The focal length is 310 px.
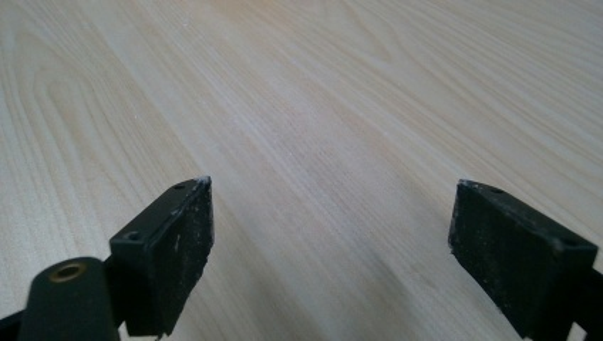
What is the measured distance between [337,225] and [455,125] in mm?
89

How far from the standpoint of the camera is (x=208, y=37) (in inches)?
7.49

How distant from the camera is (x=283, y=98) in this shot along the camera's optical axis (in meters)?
0.168

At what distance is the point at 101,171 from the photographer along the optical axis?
0.139 m

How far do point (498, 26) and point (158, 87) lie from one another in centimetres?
22.8

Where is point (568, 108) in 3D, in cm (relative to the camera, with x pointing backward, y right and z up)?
(-17.7, 15.4, 3.6)

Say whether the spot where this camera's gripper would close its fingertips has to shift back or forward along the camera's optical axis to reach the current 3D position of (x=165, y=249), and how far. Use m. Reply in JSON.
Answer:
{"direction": "back", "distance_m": 0.047}

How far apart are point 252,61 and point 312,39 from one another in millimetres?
43

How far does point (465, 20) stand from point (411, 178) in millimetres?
144

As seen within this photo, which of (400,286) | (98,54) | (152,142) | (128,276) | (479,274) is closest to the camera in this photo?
(128,276)

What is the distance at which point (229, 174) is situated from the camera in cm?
14.2

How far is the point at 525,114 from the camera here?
0.173 metres

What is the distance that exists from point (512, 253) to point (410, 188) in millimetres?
73

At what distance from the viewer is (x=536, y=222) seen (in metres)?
0.069

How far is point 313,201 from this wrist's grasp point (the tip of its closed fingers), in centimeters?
2.7

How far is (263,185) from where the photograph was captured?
0.460ft

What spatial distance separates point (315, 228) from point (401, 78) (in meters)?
0.107

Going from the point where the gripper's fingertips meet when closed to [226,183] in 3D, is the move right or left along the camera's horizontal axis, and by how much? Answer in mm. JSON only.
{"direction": "left", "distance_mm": 42}

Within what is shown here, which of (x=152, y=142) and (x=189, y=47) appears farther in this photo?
(x=189, y=47)

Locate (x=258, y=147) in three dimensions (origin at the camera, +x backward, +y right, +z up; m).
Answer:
(-0.151, -0.021, 0.011)

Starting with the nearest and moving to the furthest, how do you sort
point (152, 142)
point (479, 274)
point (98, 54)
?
point (479, 274) → point (152, 142) → point (98, 54)

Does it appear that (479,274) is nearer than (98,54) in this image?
Yes

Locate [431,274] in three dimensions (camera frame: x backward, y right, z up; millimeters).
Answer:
(-124, 53, -42)

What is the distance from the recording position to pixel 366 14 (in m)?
0.213

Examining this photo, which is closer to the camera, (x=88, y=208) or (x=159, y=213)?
(x=159, y=213)

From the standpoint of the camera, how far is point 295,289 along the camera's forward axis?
0.388 ft

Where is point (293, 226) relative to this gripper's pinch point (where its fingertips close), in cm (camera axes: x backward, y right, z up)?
(-1.9, -1.2, -1.7)
